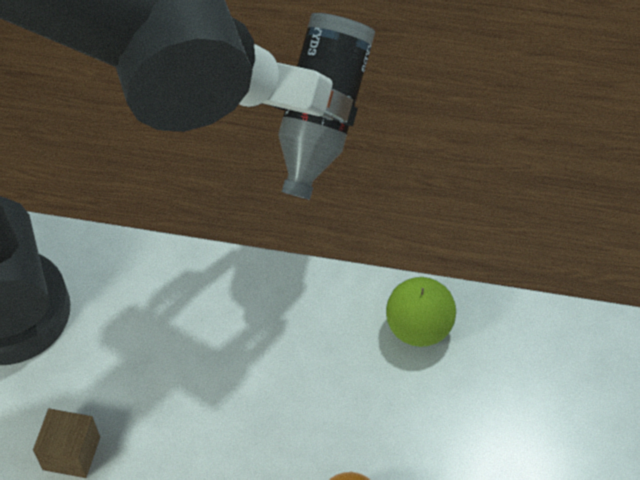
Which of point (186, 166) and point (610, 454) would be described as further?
point (186, 166)

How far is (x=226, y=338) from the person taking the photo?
4.510 feet

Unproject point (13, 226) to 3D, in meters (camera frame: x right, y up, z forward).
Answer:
(-0.319, 0.014, 1.311)

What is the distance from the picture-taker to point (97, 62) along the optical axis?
2.49 metres

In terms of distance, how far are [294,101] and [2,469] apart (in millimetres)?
494

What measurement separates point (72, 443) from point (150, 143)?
118.0 centimetres

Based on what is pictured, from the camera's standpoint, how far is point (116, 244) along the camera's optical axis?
57.16 inches

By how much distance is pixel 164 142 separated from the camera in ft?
7.77

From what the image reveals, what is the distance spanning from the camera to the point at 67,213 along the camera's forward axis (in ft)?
7.47

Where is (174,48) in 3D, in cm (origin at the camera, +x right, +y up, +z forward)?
(-11.1, 14.6, 96.1)

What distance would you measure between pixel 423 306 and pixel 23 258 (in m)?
0.41

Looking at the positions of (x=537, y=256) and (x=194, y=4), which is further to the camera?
(x=537, y=256)

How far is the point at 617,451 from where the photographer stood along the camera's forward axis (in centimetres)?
128.4

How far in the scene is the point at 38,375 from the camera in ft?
4.44

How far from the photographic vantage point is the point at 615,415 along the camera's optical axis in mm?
1308

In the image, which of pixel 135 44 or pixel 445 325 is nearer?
pixel 135 44

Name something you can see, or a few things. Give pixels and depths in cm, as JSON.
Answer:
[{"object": "bottle", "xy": [321, 135], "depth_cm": 126.0}]

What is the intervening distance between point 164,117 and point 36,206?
1.33 m
